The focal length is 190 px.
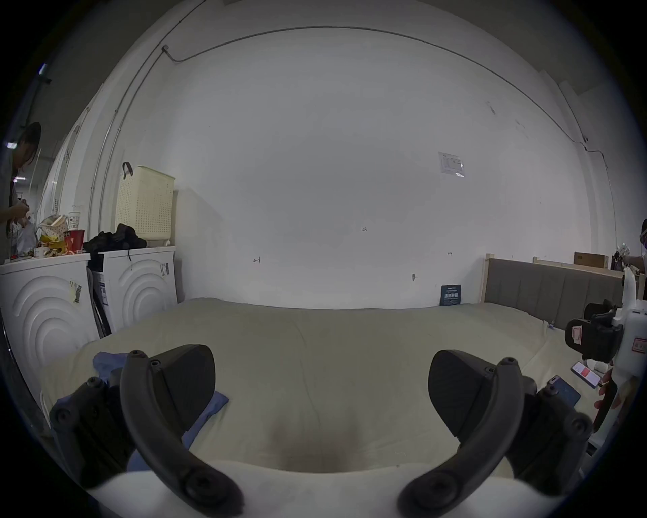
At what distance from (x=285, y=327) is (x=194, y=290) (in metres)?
0.847

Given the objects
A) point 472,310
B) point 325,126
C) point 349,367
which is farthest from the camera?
point 325,126

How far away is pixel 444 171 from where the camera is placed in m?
1.039

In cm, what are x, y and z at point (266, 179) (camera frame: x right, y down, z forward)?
(-35.6, -49.8, 108.1)

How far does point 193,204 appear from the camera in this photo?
3.624 ft

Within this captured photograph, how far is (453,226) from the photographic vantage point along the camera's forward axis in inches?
42.08

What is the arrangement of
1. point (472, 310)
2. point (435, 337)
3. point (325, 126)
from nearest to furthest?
point (435, 337)
point (472, 310)
point (325, 126)

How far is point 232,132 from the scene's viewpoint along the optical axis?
1054 millimetres

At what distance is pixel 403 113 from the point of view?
1008mm

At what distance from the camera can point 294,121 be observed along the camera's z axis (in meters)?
1.042

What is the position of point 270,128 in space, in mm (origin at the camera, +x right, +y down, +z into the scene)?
(-353, -877, 1049)

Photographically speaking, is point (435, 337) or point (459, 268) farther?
point (459, 268)

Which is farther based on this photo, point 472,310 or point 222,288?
point 222,288

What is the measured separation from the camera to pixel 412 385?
0.395 m

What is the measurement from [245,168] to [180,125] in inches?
35.58

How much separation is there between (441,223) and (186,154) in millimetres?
1901

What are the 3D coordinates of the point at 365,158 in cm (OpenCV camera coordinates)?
(25.9, -62.5, 105.4)

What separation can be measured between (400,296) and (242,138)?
1477 millimetres

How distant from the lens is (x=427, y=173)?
3.433 ft

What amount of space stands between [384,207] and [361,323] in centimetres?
67.6

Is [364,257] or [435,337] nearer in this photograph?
[435,337]

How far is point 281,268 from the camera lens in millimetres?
1120

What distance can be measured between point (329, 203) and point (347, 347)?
0.788 metres
